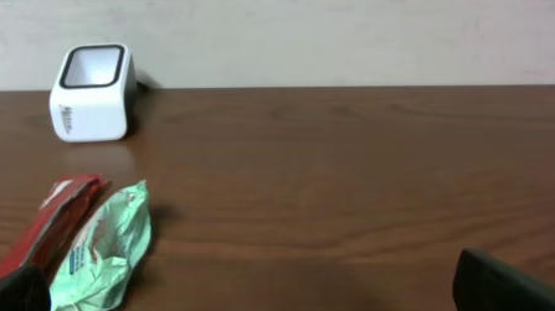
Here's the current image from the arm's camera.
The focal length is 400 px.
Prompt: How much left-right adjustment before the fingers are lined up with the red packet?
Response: Approximately 6.0 inches left.

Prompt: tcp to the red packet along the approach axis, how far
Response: Something like 6.5 inches.

